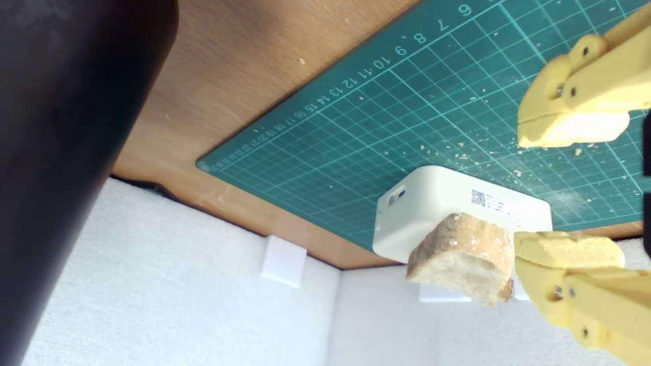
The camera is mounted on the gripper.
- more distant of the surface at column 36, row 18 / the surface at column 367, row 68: the surface at column 367, row 68
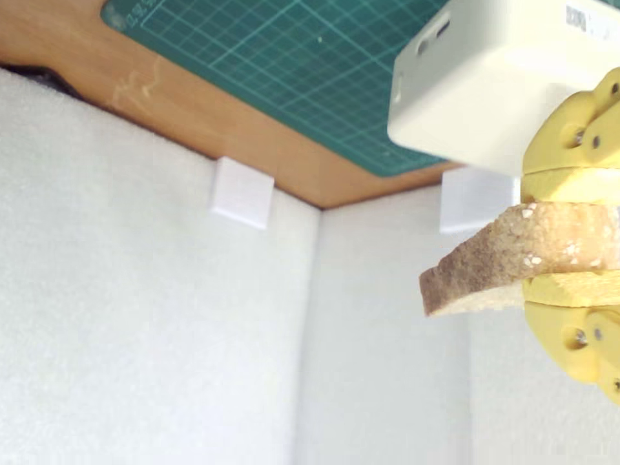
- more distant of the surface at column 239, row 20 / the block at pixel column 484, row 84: the surface at column 239, row 20
